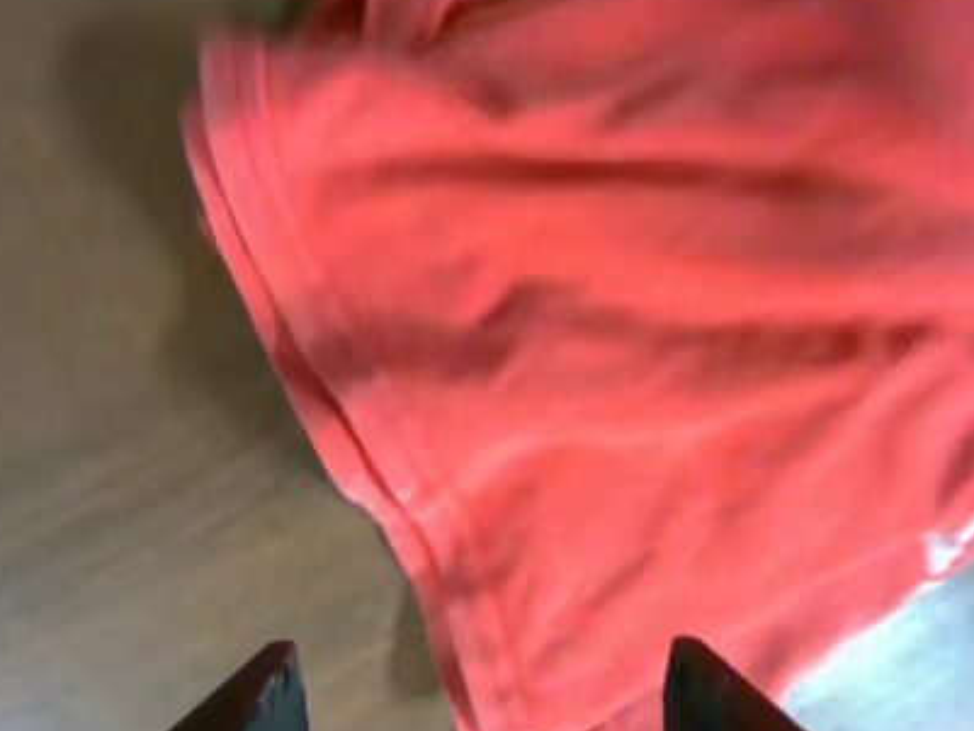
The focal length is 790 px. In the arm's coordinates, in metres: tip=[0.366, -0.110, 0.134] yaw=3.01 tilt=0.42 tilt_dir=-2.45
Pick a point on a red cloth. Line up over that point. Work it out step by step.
Red cloth: pixel (712, 241)
Going straight down, the gripper lands at: (352, 455)
Gap right in the image ≈ 0.109 m
Gap up in the image ≈ 0.060 m
Image right, in the arm's axes = (cos(yaw), sin(yaw)) = (cos(3.01), sin(3.01)) = (-0.991, 0.131)
Image up, in the arm's axes = (-sin(yaw), cos(yaw)) = (-0.131, -0.991)
Move = gap right * image right + gap up * image up = 0.109 * (-0.991, 0.131) + 0.060 * (-0.131, -0.991) = (-0.116, -0.045) m
Target = tip + move = (0.366, -0.110) + (-0.116, -0.045) = (0.250, -0.155) m
Distance to move = sqrt((-0.116)^2 + (-0.045)^2) = 0.124 m
Already lined up (within 0.02 m)? 0.124 >= 0.02, so no
